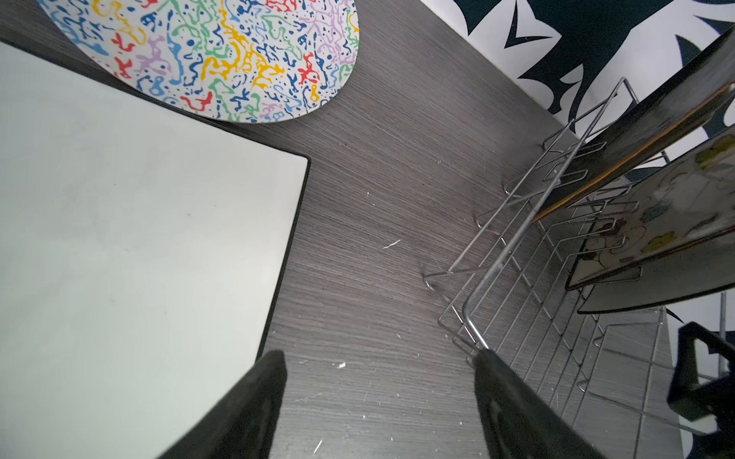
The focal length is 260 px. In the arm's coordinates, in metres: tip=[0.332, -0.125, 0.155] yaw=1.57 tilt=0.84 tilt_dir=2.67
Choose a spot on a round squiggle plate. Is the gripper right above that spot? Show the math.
Round squiggle plate: at (241, 61)
Where the gripper would land: (297, 326)
Error right in the image ≈ -0.068 m
Error up in the image ≈ 0.212 m
Image right, in the arm's axes = (cos(yaw), sin(yaw)) = (cos(1.57), sin(1.57)) = (0.001, 1.000)
Image up, in the arm's axes = (-sin(yaw), cos(yaw)) = (-1.000, 0.001)
Move = error right × image right + error up × image up = -0.068 × (0.001, 1.000) + 0.212 × (-1.000, 0.001) = (-0.212, -0.068) m
Goal = tip + move = (0.332, -0.125) + (-0.212, -0.068) = (0.120, -0.193) m
Length of the move = √((-0.212)² + (-0.068)²) = 0.223 m
Lined up (within 0.02 m)? 0.223 ≥ 0.02, so no
